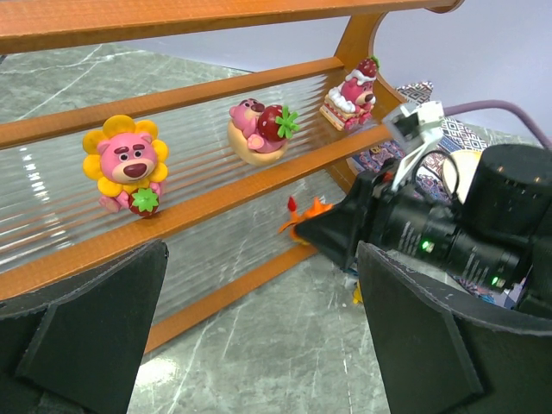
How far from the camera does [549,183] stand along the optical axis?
21.6 centimetres

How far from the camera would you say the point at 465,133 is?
2.428 feet

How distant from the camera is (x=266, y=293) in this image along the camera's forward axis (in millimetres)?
412

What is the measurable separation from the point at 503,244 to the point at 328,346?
0.22m

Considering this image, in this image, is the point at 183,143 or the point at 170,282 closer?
the point at 183,143

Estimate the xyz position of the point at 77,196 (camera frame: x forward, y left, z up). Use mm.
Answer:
(258, 152, 10)

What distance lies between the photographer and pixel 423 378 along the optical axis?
0.08m

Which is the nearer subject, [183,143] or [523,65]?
[183,143]

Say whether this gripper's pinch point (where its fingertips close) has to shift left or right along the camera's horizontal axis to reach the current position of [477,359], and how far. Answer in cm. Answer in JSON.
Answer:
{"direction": "right", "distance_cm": 4.3}

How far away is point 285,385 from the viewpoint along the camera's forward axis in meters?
0.36

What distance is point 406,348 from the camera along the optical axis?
3.68 inches

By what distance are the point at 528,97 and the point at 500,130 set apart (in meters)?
0.09

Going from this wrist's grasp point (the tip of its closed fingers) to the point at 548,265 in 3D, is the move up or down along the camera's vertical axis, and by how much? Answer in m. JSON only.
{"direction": "down", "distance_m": 0.022}

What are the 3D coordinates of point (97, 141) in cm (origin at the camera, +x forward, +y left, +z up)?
(22.2, 11.8, 4.5)

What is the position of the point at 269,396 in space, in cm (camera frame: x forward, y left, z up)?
(34.9, 0.6, -19.5)

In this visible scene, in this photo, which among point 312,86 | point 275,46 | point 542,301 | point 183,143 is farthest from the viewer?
point 275,46

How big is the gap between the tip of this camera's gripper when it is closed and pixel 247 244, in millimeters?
294

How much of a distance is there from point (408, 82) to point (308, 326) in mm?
586

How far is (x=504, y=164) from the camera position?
0.762ft

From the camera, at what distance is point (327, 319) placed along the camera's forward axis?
0.41 meters

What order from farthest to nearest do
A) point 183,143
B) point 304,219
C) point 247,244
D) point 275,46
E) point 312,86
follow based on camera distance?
point 275,46
point 247,244
point 312,86
point 304,219
point 183,143

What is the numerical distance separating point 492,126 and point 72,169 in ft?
2.86

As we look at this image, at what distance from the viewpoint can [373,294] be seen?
0.12 m

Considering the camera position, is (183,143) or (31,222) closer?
(31,222)

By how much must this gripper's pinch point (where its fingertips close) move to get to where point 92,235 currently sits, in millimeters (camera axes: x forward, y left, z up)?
(92, 125, -1)

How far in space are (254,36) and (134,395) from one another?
1.963 feet

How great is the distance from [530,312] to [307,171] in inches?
8.15
